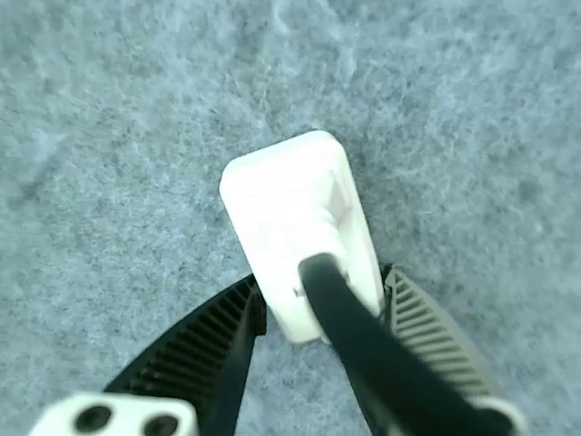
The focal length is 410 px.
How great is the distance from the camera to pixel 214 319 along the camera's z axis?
0.333 feet

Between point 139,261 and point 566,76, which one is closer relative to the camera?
point 566,76

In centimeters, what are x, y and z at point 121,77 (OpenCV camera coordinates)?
(-4.2, -3.5, 10.2)

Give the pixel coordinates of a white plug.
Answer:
[295,223]

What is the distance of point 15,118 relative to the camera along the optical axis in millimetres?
107

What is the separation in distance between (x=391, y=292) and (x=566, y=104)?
63mm

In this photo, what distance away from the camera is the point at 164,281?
0.12m

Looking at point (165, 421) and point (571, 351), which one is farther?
point (571, 351)

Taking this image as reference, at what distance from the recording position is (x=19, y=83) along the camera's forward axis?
103 mm

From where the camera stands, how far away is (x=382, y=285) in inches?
4.51

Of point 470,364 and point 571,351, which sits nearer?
point 470,364

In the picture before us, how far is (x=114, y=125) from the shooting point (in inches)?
4.19

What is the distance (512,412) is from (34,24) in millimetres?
131

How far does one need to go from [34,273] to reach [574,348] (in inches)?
6.63

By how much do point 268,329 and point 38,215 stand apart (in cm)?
7.5

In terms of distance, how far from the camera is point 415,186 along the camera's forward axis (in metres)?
0.11

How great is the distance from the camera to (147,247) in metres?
0.12

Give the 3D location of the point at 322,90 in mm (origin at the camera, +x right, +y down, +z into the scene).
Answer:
(8, -31, 101)
